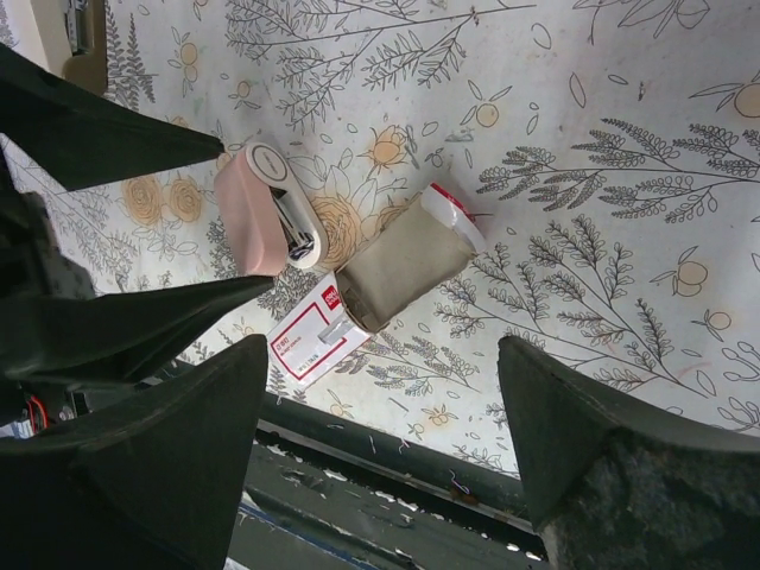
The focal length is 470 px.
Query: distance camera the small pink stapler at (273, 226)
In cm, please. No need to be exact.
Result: 22 cm
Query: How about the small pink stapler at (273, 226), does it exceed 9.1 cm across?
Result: no
